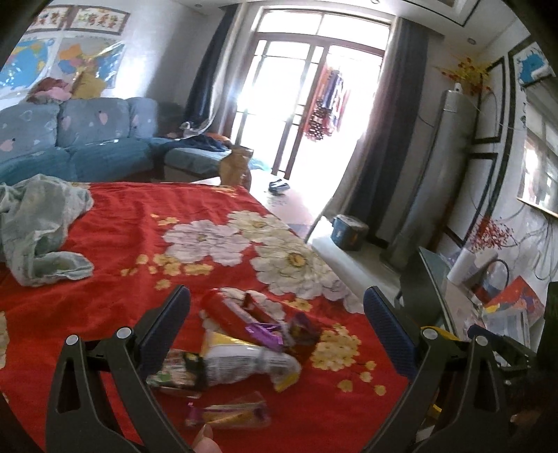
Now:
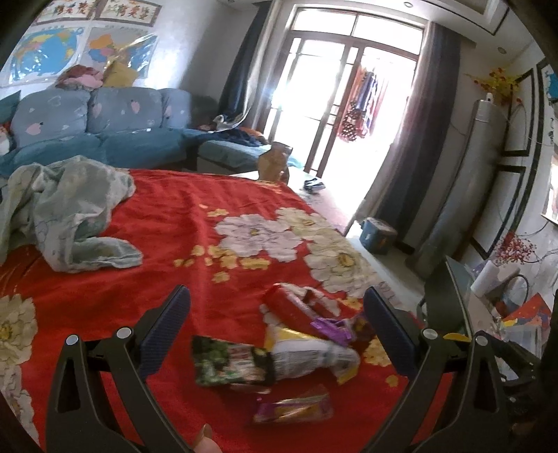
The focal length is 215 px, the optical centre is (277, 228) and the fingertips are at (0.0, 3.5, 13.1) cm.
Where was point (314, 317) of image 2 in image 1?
[248, 322]
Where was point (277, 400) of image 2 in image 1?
[209, 405]
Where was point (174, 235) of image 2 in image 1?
[124, 245]
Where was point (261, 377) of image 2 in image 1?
[192, 382]
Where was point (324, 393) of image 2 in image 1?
[259, 400]
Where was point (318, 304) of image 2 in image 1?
[256, 308]
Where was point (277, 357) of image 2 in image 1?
[209, 363]
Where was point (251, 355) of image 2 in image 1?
[182, 360]
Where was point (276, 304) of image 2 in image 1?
[213, 309]
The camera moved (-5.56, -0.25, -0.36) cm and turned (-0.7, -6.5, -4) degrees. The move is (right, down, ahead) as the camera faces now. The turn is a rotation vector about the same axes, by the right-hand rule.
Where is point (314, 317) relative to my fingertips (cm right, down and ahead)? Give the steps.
In image 1: (248, 322)
Lens distortion: too large to triangulate
Estimated depth ≈ 23.3 cm
Right of the camera ≈ 4.2 cm
Down from the camera ≈ 10.4 cm
Offset = (right, down, depth) - fingertips = (4.2, 10.4, 23.3) - (0.0, 3.5, 13.1) = (4.2, 6.9, 10.2) cm
Would the fingertips close on that exact spot? no
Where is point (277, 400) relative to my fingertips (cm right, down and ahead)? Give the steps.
In image 1: (209, 405)
Lens distortion: too large to triangulate
Estimated depth ≈ 14.7 cm
Right of the camera ≈ 0.0 cm
Down from the camera ≈ 15.5 cm
Offset = (right, down, depth) - fingertips = (0.0, 15.5, 14.7) - (0.0, 3.5, 13.1) = (0.0, 12.0, 1.6) cm
Would the fingertips close on that exact spot? no
